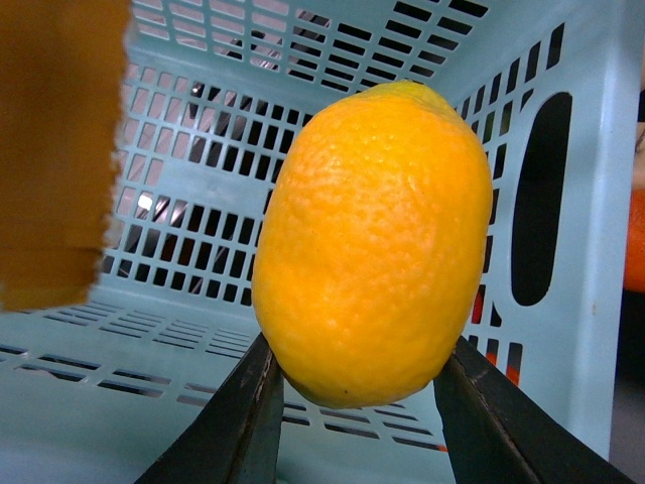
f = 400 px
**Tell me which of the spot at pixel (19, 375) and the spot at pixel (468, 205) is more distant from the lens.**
The spot at pixel (19, 375).

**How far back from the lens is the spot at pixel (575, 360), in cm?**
14.9 cm.

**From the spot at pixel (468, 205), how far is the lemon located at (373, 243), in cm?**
2.1 cm.

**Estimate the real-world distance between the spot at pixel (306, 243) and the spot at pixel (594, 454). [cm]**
5.7 cm.

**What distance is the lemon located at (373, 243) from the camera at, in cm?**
7.1 cm.

